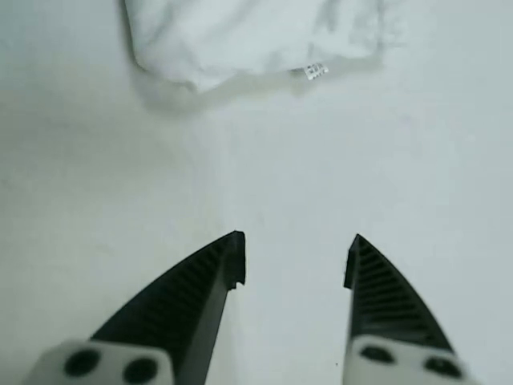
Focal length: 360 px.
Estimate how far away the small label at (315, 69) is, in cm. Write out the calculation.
Actual size ≈ 1.1 cm
Opposite edges: (306, 74), (324, 65)
Apparent size = √((324 - 306)² + (74 - 65)²) = 20 px
Depth = focal length · actual size / apparent size = 360 · 1.1 / 20 = 19.8 cm
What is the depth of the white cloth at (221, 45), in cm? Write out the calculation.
Actual size ≈ 13.3 cm
Opposite edges: (133, 45), (377, 45)
Apparent size = 377 - 133 = 244 px
Depth = focal length · actual size / apparent size = 360 · 13.3 / 244 = 19.6 cm
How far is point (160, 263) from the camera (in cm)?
23.7
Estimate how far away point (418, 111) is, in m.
0.23
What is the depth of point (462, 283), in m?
0.25
